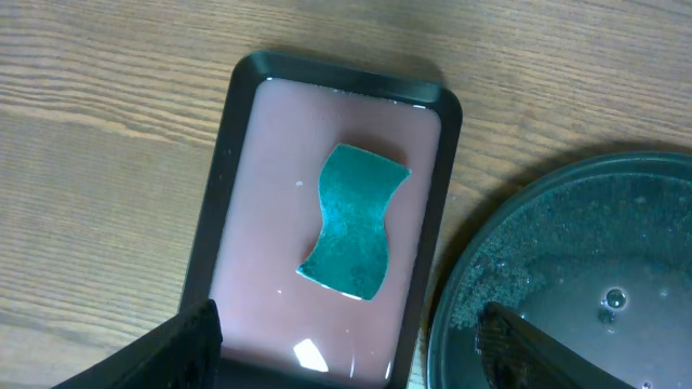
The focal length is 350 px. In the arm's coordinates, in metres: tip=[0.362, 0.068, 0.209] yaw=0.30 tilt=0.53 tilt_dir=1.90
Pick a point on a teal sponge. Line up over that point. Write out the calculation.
Teal sponge: pixel (356, 220)
Where the gripper would land: (351, 253)
Offset right in the picture ≈ 0.004 m
Offset up in the picture ≈ 0.026 m
Picture right, in the arm's axes = (cos(yaw), sin(yaw)) = (cos(0.30), sin(0.30)) = (0.955, 0.296)
Picture up, in the arm's axes = (-sin(yaw), cos(yaw)) = (-0.296, 0.955)
Move = offset right × picture right + offset up × picture up = 0.004 × (0.955, 0.296) + 0.026 × (-0.296, 0.955) = (-0.004, 0.026) m
New position = tip + move = (0.362, 0.068) + (-0.004, 0.026) = (0.358, 0.094) m
Distance to move = √((-0.004)² + 0.026²) = 0.026 m
Already lined up (within 0.02 m)? 0.026 ≥ 0.02, so no
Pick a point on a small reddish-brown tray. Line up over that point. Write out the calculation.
Small reddish-brown tray: pixel (222, 217)
Where the gripper would land: (351, 253)
Offset right in the picture ≈ -0.114 m
Offset up in the picture ≈ 0.028 m
Picture right, in the arm's axes = (cos(yaw), sin(yaw)) = (cos(0.30), sin(0.30)) = (0.955, 0.296)
Picture up, in the arm's axes = (-sin(yaw), cos(yaw)) = (-0.296, 0.955)
Move = offset right × picture right + offset up × picture up = -0.114 × (0.955, 0.296) + 0.028 × (-0.296, 0.955) = (-0.117, -0.007) m
New position = tip + move = (0.362, 0.068) + (-0.117, -0.007) = (0.245, 0.061) m
Distance to move = √((-0.117)² + (-0.007)²) = 0.117 m
Already lined up (within 0.02 m)? 0.117 ≥ 0.02, so no
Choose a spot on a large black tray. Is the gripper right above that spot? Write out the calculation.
Large black tray: pixel (430, 216)
Where the gripper would land: (351, 253)
Offset right in the picture ≈ 0.068 m
Offset up in the picture ≈ 0.030 m
Picture right, in the arm's axes = (cos(yaw), sin(yaw)) = (cos(0.30), sin(0.30)) = (0.955, 0.296)
Picture up, in the arm's axes = (-sin(yaw), cos(yaw)) = (-0.296, 0.955)
Move = offset right × picture right + offset up × picture up = 0.068 × (0.955, 0.296) + 0.030 × (-0.296, 0.955) = (0.056, 0.049) m
New position = tip + move = (0.362, 0.068) + (0.056, 0.049) = (0.418, 0.117) m
Distance to move = √(0.056² + 0.049²) = 0.074 m
Lined up (within 0.02 m)? 0.074 ≥ 0.02, so no
